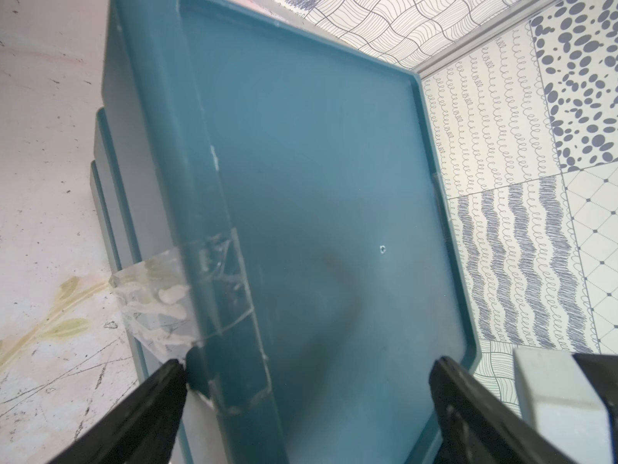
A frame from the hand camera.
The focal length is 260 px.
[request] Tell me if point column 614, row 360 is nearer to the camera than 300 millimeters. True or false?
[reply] true
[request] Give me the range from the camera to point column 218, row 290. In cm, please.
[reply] 7.3 centimeters
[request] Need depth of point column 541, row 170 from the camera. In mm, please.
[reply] 563 millimeters
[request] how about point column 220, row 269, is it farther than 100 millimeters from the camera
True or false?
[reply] false
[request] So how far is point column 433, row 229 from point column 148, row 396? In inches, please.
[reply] 6.9 inches
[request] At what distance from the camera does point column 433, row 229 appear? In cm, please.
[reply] 18.0 centimeters
